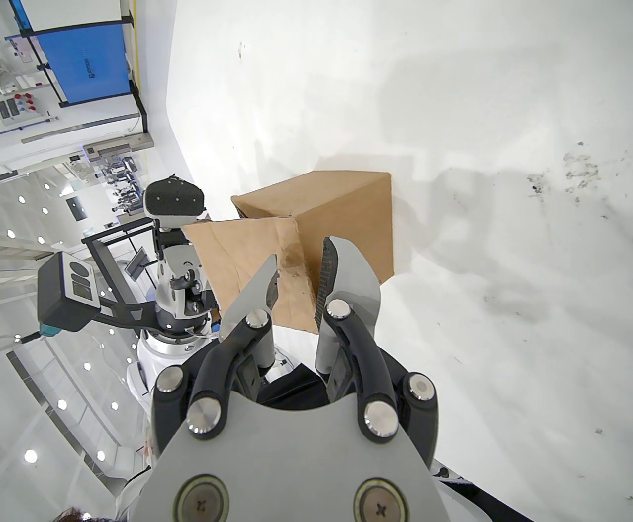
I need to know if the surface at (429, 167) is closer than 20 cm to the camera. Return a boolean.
true
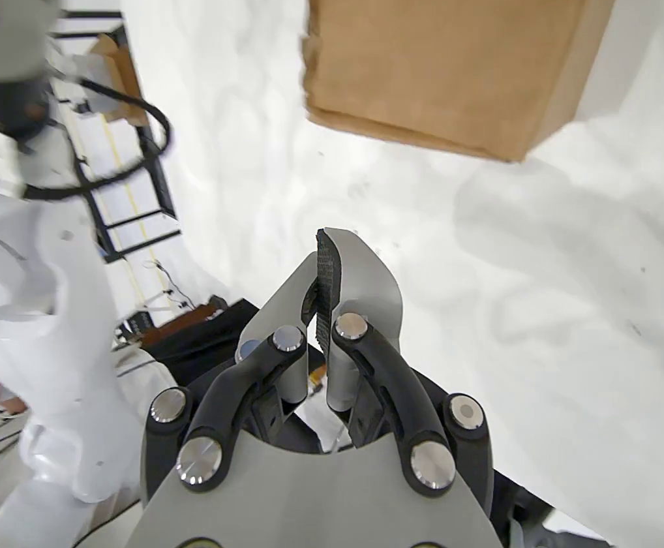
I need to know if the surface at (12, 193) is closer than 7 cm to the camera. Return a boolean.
false
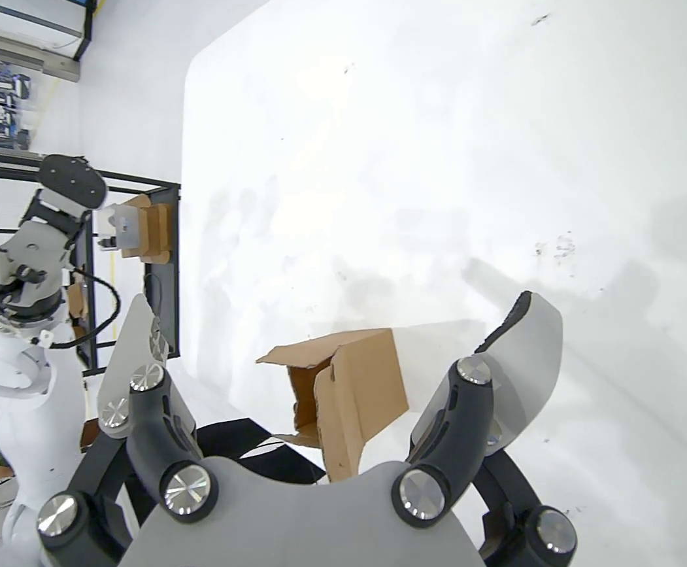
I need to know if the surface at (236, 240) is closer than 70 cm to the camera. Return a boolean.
true
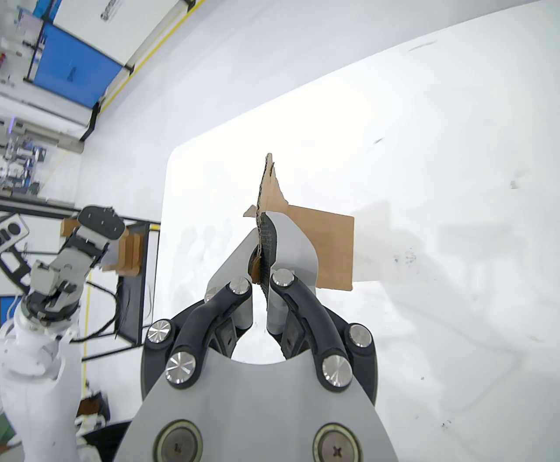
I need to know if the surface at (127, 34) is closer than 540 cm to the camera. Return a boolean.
true
